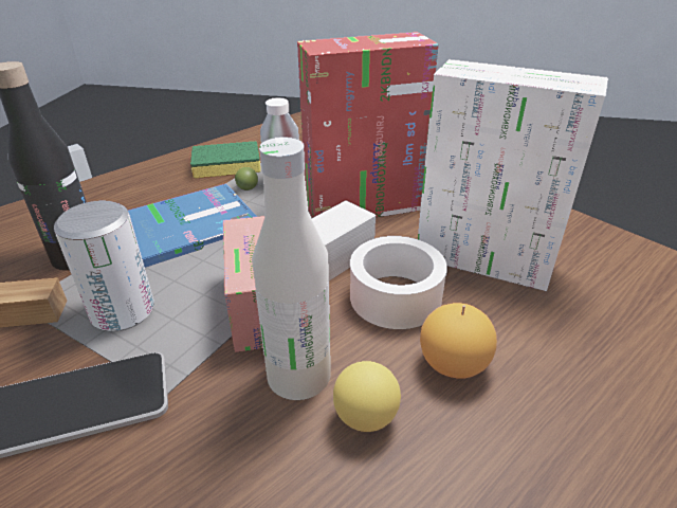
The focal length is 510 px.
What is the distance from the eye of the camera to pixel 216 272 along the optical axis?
24.04 inches

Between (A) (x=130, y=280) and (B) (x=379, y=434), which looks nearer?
(B) (x=379, y=434)

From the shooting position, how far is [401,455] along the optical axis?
416 mm

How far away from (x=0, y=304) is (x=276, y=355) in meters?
0.31

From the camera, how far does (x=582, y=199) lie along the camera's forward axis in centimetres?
258.4

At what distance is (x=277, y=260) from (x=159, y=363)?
19.2 cm

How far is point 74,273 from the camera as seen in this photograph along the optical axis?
48.9 cm

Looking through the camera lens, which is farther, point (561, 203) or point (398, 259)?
point (398, 259)

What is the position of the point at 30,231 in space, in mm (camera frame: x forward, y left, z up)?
(690, 415, 31)

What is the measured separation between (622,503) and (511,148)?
12.60 inches

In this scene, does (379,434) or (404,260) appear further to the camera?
(404,260)

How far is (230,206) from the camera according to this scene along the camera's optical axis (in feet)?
2.33

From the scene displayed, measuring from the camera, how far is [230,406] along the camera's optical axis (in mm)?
456

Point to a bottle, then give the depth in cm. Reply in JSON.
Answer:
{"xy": [291, 278], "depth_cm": 38.0}

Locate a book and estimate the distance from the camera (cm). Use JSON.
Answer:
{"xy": [185, 223], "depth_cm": 67.4}

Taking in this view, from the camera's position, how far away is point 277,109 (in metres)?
0.70

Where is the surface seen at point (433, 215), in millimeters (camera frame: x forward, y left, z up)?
(591, -109, 45)

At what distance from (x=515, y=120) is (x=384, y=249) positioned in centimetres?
19.2

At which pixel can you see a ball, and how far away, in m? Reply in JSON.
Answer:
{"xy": [246, 178], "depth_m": 0.750}

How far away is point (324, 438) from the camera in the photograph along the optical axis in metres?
0.43
